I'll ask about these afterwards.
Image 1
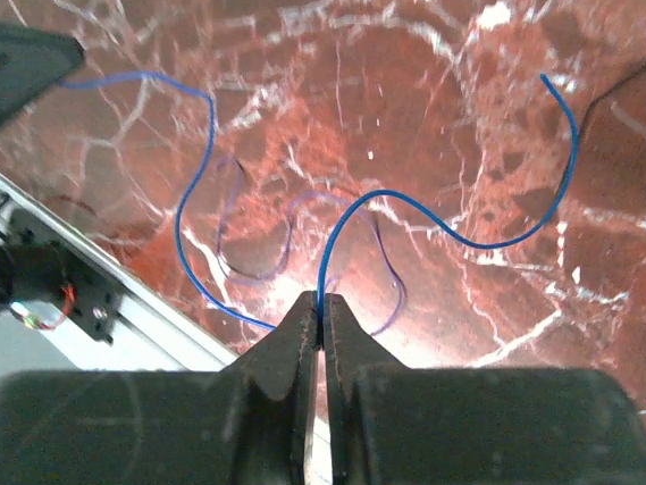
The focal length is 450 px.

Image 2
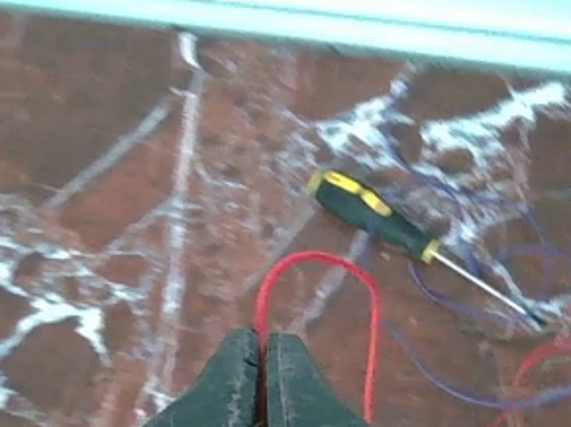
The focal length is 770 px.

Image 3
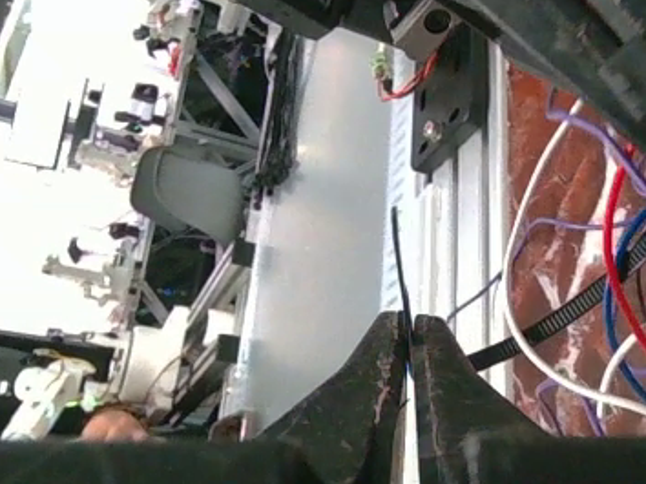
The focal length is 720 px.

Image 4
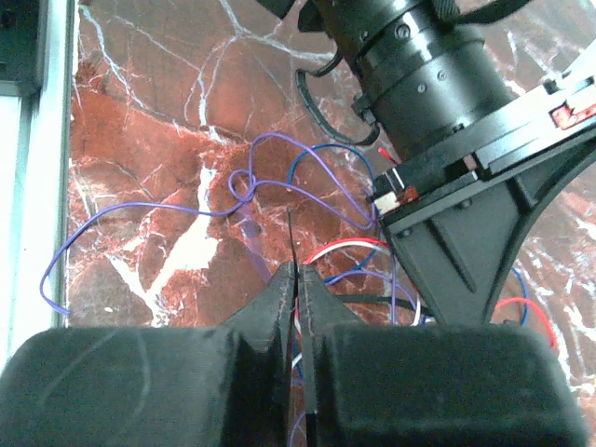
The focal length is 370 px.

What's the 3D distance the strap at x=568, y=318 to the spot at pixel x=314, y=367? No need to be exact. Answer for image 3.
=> It comes to 29 centimeters.
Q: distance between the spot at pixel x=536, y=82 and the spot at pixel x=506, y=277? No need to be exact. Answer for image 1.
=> It's about 13 centimeters.
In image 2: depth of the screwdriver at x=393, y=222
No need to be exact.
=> Roughly 45 centimeters from the viewpoint.
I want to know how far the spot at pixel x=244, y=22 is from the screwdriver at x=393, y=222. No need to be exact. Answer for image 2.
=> About 19 centimeters apart.
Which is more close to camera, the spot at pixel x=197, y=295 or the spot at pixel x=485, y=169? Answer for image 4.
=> The closer one is the spot at pixel x=485, y=169.
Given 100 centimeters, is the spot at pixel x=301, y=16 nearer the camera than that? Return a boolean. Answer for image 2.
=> True
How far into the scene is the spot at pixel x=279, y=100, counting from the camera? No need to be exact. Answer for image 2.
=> It's roughly 52 centimeters from the lens.
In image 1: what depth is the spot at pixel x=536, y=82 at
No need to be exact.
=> 28 centimeters, roughly.
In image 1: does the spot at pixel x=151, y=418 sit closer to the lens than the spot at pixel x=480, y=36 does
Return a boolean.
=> True
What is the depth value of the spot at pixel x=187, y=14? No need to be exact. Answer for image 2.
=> About 56 centimeters from the camera.
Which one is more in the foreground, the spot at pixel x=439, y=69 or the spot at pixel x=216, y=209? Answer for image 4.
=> The spot at pixel x=439, y=69 is closest.
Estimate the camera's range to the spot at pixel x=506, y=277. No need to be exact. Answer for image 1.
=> 30 centimeters, roughly.
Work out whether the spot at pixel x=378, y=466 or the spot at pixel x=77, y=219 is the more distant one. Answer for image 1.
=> The spot at pixel x=77, y=219, by depth.
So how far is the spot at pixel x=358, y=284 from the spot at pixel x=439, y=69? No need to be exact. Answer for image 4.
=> They're about 12 centimeters apart.
